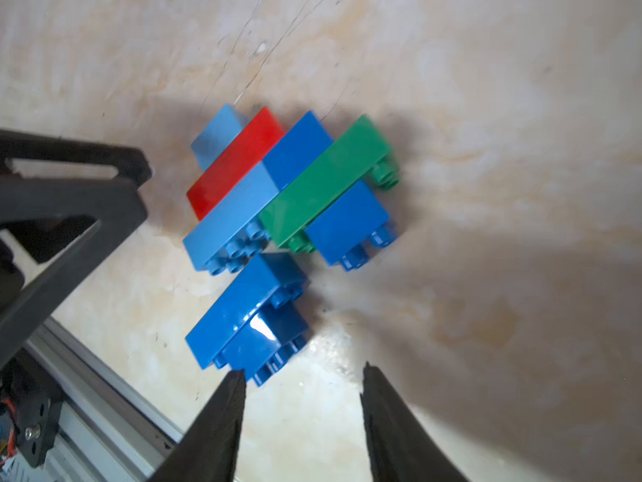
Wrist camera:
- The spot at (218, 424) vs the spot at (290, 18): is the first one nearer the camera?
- yes
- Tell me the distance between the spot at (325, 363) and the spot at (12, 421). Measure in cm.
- 32.6 centimeters
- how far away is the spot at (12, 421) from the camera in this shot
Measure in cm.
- 23.6 centimeters
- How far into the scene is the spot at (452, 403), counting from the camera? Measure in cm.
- 12.8 centimeters
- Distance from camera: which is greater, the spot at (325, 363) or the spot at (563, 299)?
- the spot at (325, 363)
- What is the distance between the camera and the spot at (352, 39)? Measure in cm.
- 15.1 centimeters
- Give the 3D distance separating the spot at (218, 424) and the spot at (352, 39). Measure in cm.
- 17.6 centimeters
